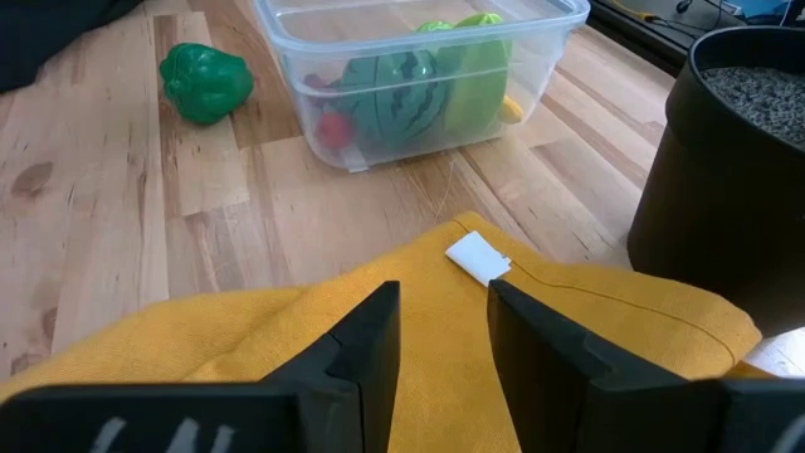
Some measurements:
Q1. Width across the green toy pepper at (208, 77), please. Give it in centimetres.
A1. 4.8

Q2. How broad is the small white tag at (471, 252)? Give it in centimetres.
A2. 2.4

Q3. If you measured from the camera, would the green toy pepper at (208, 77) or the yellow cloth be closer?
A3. yellow cloth

